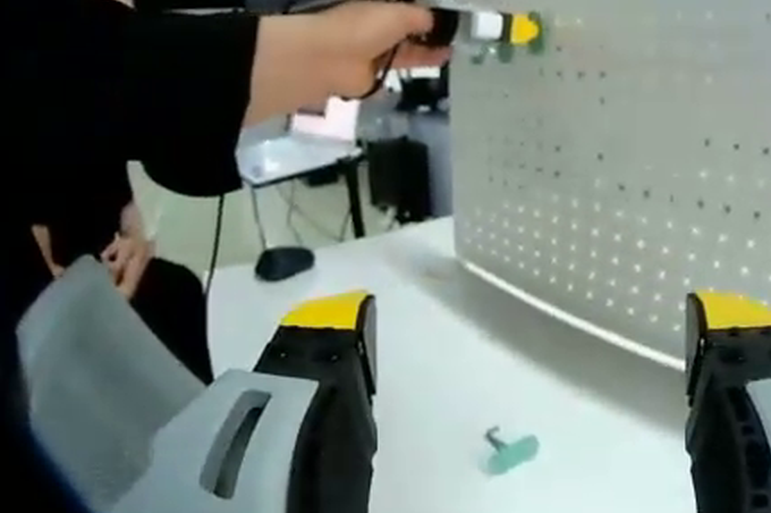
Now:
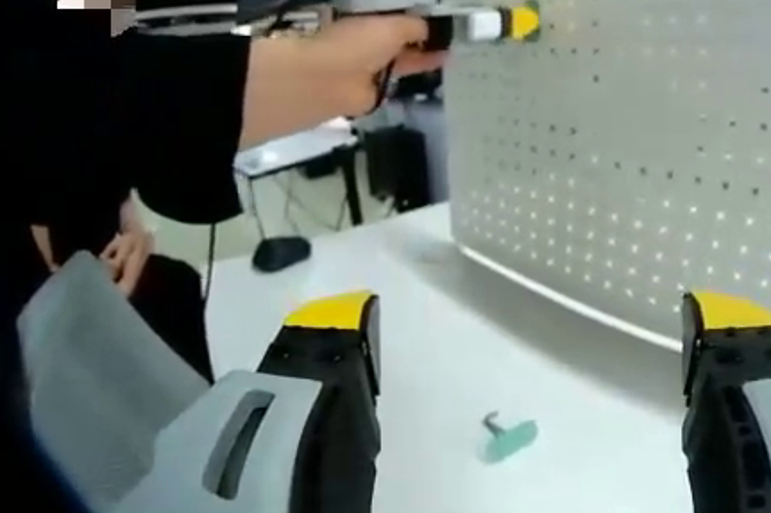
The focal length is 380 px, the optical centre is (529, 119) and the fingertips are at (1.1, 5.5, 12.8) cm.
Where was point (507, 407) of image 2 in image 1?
[509, 422]
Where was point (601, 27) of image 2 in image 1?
[608, 50]
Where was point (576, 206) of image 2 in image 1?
[580, 226]
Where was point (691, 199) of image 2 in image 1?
[693, 221]
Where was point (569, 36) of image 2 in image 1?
[576, 59]
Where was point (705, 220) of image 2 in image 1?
[707, 242]
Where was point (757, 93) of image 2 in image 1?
[760, 118]
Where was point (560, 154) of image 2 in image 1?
[564, 175]
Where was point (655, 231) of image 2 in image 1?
[658, 251]
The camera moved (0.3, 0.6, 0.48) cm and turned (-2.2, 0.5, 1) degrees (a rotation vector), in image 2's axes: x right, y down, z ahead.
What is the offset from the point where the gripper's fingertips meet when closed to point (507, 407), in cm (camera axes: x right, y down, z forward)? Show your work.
Match in image 1: (509, 422)
Lens distortion: too large to triangulate
Depth ≈ 24.6 cm
Right of the camera ≈ -1.8 cm
Down from the camera ≈ 23.7 cm
From the fingertips = (right, down, depth) − fingertips = (-1.8, 23.7, 24.6) − (1.1, 5.5, 12.8) = (-2.9, 18.2, 11.8) cm
Between the fingers? no
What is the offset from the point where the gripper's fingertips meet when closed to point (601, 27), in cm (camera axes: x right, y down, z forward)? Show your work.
Match in image 1: (608, 50)
Lens distortion: small
With the camera's turn undone = (608, 50) rotated by (2.2, -0.5, -1) degrees = (604, 34)
Parallax in y = 34 − 27 = 7 px, too small to triangulate
Depth ≈ 32.9 cm
Right of the camera ≈ 6.5 cm
Down from the camera ≈ -8.3 cm
From the fingertips = (right, down, depth) − fingertips = (6.5, -8.3, 32.9) − (1.1, 5.5, 12.8) = (5.4, -13.8, 20.1) cm
Between the fingers? no
